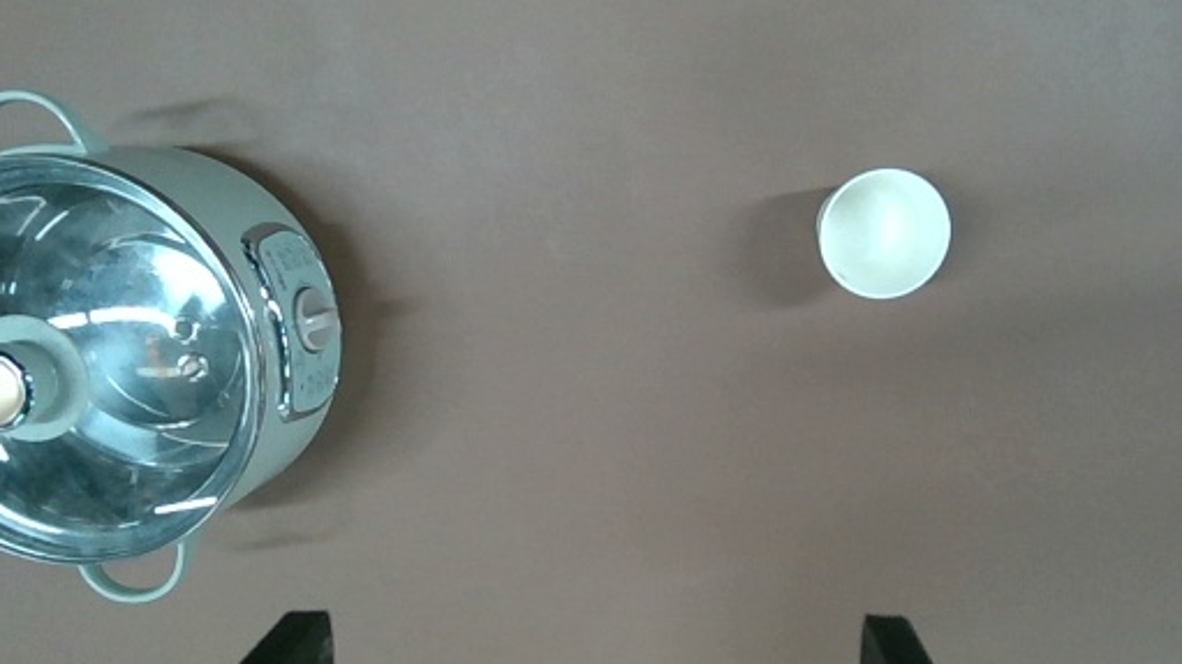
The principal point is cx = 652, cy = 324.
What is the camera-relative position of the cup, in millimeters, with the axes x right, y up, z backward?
(146, 61, -565)
